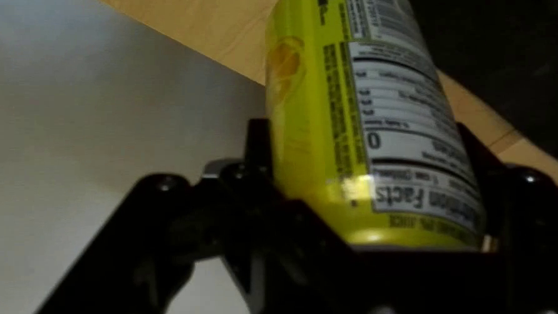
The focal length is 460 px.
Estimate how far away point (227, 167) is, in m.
0.124
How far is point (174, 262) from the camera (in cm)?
11.2
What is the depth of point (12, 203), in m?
0.626
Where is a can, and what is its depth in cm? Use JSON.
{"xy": [371, 161], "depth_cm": 11.8}
